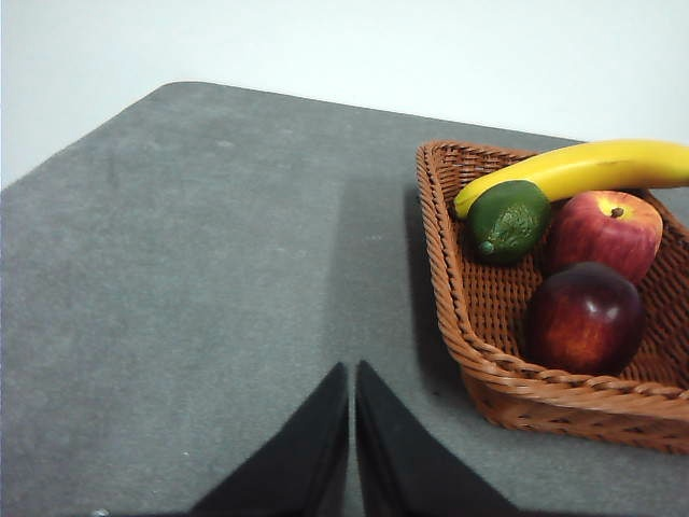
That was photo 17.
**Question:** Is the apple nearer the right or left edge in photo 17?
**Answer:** right

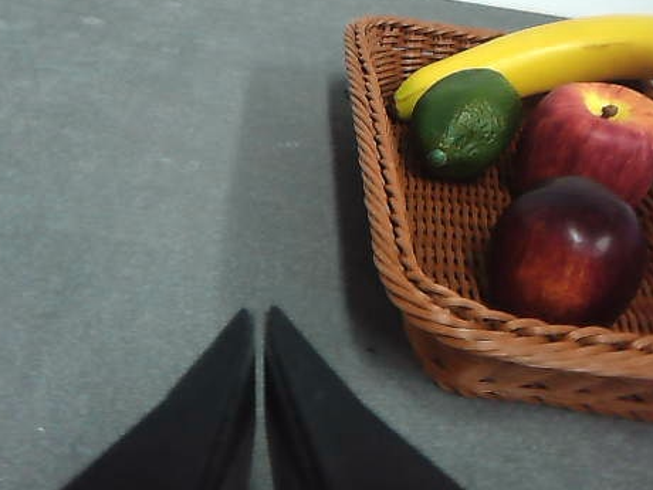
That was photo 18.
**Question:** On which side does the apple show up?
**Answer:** right

